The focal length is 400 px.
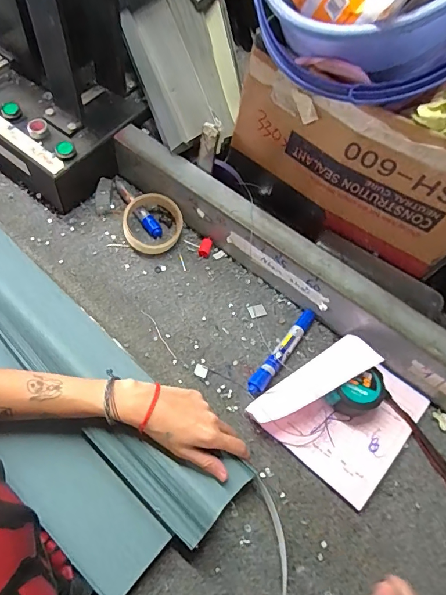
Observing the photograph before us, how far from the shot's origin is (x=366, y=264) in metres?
0.556

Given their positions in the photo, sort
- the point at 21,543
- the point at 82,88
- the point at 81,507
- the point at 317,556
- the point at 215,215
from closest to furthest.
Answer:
1. the point at 21,543
2. the point at 81,507
3. the point at 317,556
4. the point at 215,215
5. the point at 82,88

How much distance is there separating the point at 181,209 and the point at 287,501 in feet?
1.301

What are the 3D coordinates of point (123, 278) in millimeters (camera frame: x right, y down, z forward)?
(-148, -27, 552)

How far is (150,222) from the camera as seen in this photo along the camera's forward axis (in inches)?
22.91

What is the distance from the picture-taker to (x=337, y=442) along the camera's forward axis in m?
0.496

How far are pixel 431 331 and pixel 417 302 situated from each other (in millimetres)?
64

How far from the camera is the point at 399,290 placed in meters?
0.549

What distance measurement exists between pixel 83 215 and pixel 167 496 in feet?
1.339

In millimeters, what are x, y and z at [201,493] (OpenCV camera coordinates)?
(-29, 203, 418)

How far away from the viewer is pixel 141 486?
40.5cm

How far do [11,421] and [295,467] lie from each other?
1.050 ft

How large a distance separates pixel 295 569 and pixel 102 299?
379mm

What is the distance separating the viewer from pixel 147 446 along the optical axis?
422mm

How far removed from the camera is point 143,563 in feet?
1.283

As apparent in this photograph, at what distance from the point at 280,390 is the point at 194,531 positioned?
7.18 inches

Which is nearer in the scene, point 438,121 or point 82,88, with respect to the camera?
point 438,121

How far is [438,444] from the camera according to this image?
1.698ft

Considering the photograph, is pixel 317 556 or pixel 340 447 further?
pixel 340 447

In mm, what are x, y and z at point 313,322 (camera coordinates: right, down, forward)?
(109, 33, 566)

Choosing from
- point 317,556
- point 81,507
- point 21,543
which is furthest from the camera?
point 317,556

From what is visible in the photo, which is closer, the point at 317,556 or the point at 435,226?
the point at 317,556

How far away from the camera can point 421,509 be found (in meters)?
0.483
